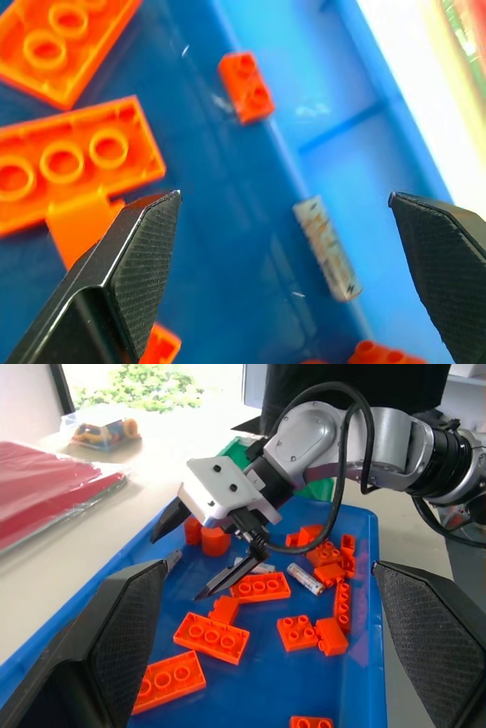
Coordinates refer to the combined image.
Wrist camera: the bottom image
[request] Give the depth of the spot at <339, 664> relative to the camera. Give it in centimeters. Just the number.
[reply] 25.2
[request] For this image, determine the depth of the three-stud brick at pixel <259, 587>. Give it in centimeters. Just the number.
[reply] 30.5
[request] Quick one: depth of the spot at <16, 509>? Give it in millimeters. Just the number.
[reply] 390
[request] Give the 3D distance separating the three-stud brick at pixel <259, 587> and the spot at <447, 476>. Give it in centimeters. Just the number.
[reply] 19.7
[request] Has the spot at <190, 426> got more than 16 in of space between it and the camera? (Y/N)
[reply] Y
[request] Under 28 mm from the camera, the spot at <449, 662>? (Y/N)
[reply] N
